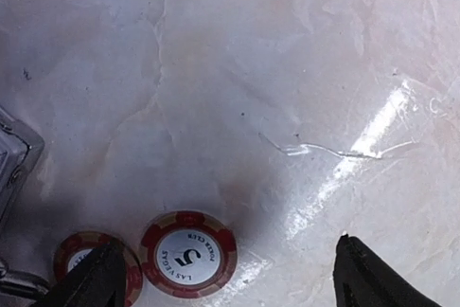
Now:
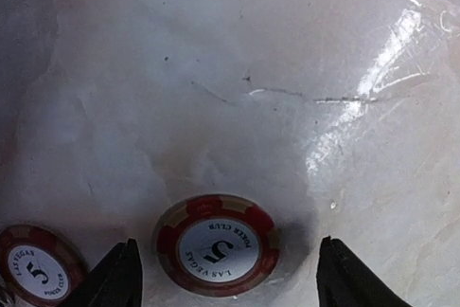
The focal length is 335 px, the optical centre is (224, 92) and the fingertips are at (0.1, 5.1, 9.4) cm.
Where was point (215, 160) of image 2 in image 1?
[266, 192]
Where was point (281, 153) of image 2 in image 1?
[313, 191]
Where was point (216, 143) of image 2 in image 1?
[269, 180]
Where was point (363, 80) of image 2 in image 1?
[373, 143]
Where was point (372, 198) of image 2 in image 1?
[372, 230]
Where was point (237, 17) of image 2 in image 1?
[294, 90]
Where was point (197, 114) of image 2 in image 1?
[259, 156]
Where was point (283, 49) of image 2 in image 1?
[323, 117]
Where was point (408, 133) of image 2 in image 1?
[401, 184]
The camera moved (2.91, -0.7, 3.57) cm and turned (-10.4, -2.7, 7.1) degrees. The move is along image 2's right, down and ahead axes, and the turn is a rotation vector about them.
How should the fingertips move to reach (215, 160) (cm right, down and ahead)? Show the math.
Match in image 1: (266, 192)
Lens distortion: small
Without the rotation = (266, 192) rotated by (10.4, 2.7, -7.1) degrees = (288, 122)
Disparity in x = 288 - 215 = 73 px
Pixels from centre = 288 - 224 = 64 px
Depth = (focal length × move right - pixels from centre × move ahead) / disparity = (335 × 2.91 - 64 × 3.57) / 73 = (974.85 - 228.48) / 73 = 746.37 / 73 = 10.2 cm
Right of the camera = (x - centre x) × depth / focal length = (215 - 224) × 10.2 / 335 = -0.3 cm
Down from the camera = (y - centre y) × depth / focal length = (160 - 92) × 10.2 / 335 = 2.1 cm
From the fingertips = (right, down, depth) - fingertips = (-0.3, 2.1, 10.2) - (0.1, 5.1, 9.4) = (-0.4, -3.0, 0.8) cm
Between the fingers? no
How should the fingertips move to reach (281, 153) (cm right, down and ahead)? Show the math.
Match in image 1: (313, 191)
Lens distortion: too large to triangulate
Estimated depth ≈ 9.8 cm
Right of the camera = (x - centre x) × depth / focal length = (281 - 224) × 9.8 / 335 = 1.7 cm
Down from the camera = (y - centre y) × depth / focal length = (153 - 92) × 9.8 / 335 = 1.8 cm
From the fingertips = (right, down, depth) - fingertips = (1.7, 1.8, 9.8) - (0.1, 5.1, 9.4) = (1.6, -3.3, 0.4) cm
Between the fingers? no
